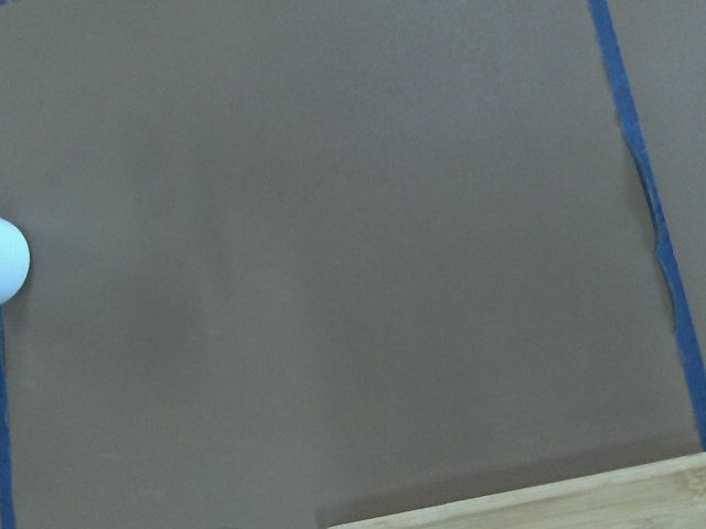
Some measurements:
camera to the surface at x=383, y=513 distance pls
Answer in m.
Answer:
0.276 metres
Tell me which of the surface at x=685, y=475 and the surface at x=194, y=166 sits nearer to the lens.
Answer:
the surface at x=685, y=475
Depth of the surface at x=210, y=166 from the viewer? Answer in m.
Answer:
0.314 metres
